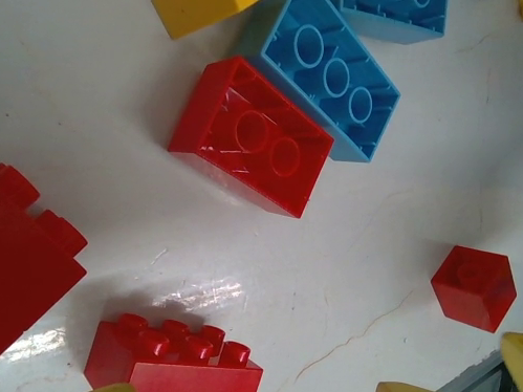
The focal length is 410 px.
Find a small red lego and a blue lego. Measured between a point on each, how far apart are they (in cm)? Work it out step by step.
Small red lego: at (191, 377), depth: about 12.2 cm
Blue lego: at (301, 42), depth: about 13.6 cm
Difference across the image: about 11.2 cm
Depth difference = 13.6 - 12.2 = 1.4 cm
Straight-line distance = sqrt(difference across the image^2 + depth difference^2) = sqrt(11.2^2 + 1.4^2) = 11.3 cm
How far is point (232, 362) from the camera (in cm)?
13.6
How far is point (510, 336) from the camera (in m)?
0.21
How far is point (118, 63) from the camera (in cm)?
12.1
